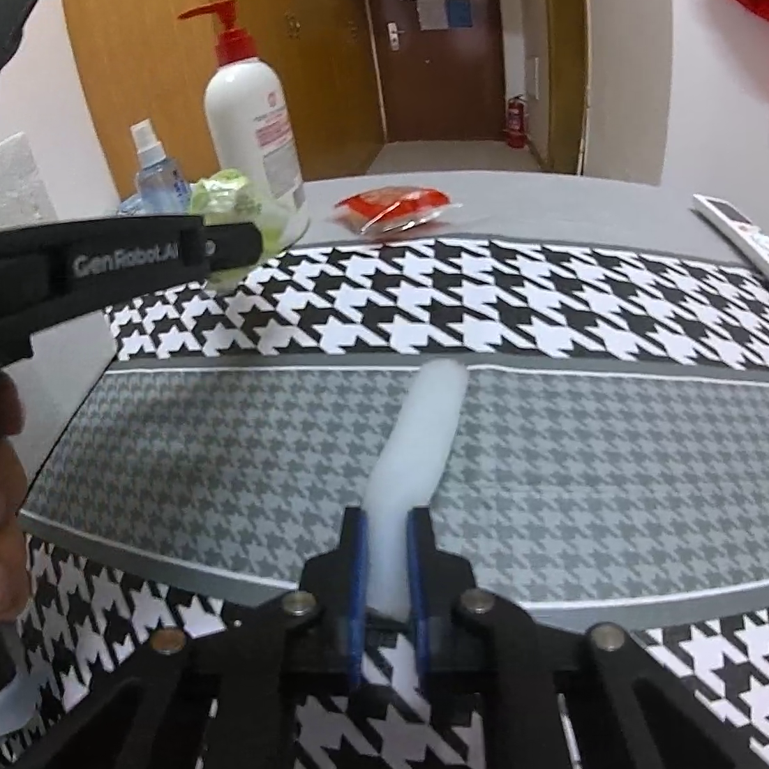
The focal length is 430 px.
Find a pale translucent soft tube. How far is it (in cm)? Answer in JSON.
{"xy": [409, 468], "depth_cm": 14.1}
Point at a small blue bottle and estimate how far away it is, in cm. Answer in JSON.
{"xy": [165, 194], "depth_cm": 29.4}
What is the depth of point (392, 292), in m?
0.241
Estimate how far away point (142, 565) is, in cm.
14.2
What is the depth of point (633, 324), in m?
0.200
